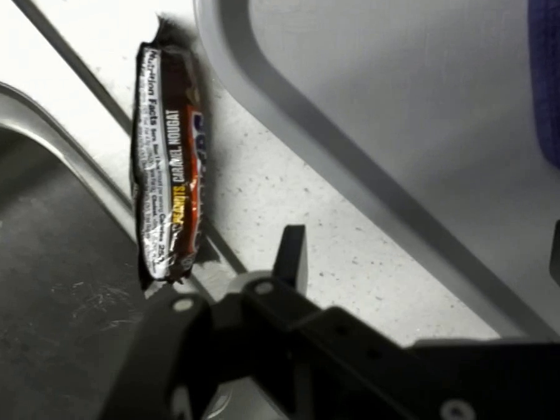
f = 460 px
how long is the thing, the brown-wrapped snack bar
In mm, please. 129
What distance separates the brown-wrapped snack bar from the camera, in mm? 213
